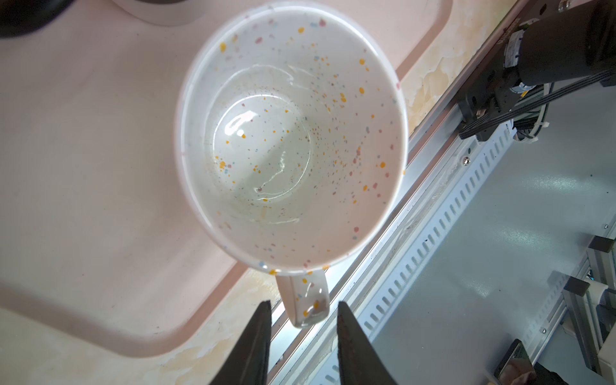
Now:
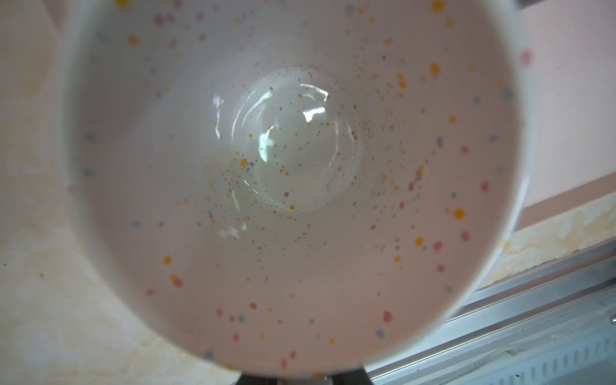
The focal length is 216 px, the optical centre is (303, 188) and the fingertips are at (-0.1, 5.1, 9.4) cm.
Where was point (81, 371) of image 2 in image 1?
out of view
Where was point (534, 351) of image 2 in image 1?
[425, 219]
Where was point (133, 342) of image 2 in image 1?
out of view
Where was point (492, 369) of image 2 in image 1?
[405, 248]
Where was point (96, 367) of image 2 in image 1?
out of view
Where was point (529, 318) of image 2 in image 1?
[414, 192]
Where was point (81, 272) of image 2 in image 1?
out of view
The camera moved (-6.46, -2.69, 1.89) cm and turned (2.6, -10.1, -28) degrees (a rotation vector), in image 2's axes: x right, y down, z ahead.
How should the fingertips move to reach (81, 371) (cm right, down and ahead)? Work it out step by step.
Match in image 1: out of view, so can't triangulate
Estimated depth: about 15.8 cm
Right of the camera: about -16.3 cm
Down from the camera: about 12.5 cm
From the fingertips = (right, down, depth) - fingertips = (-16.3, 12.5, 15.8) - (-0.1, 5.1, 9.4) = (-16.2, 7.4, 6.4) cm
If I closed now, would that point be between the fingertips? no
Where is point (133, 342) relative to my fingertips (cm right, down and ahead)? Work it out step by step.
Match in image 1: out of view, so can't triangulate
Estimated depth: about 15.7 cm
Right of the camera: about -12.4 cm
Down from the camera: about 10.5 cm
From the fingertips = (right, down, depth) - fingertips = (-12.4, 10.5, 15.7) - (-0.1, 5.1, 9.4) = (-12.3, 5.4, 6.3) cm
If I closed now, would that point be between the fingertips? no
